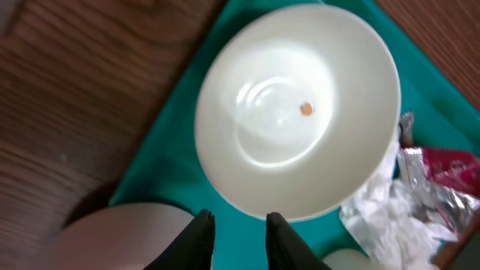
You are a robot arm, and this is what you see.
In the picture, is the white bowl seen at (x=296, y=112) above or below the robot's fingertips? above
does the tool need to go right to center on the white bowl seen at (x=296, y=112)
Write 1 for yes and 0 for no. 1
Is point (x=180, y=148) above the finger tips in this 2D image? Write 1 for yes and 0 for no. 1
